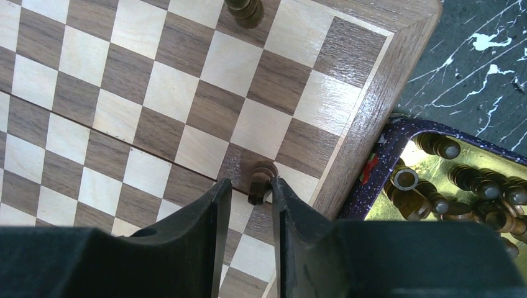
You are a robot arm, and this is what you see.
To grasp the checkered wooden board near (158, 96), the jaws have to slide left.
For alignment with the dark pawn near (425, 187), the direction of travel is right.
